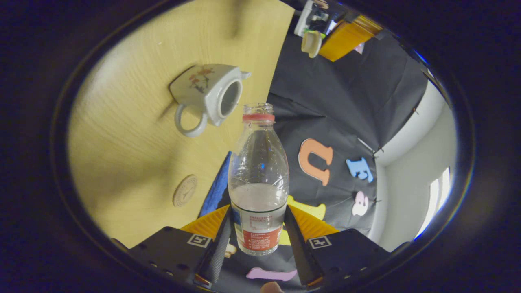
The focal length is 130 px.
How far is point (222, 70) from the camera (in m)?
0.077
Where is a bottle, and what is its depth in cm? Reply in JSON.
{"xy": [259, 169], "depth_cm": 10.4}
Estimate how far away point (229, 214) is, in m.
0.116
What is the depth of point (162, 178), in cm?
12.8
